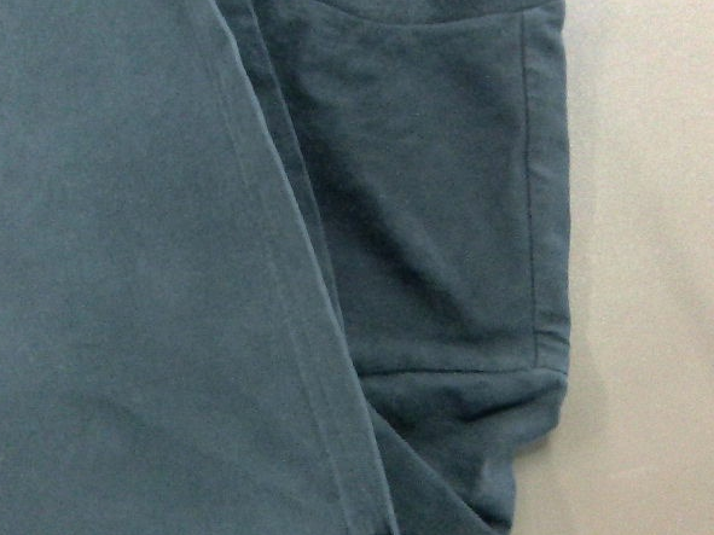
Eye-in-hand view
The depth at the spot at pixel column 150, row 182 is 17.4 cm.
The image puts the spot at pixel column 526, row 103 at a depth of 18.6 cm.
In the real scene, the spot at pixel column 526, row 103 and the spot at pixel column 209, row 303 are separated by 12.1 cm, point to point.
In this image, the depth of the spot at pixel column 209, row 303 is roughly 16.8 cm.
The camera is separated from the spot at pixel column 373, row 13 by 19.4 cm.
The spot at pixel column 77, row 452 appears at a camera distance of 17.4 cm.
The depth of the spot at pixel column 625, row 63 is 19.8 cm.
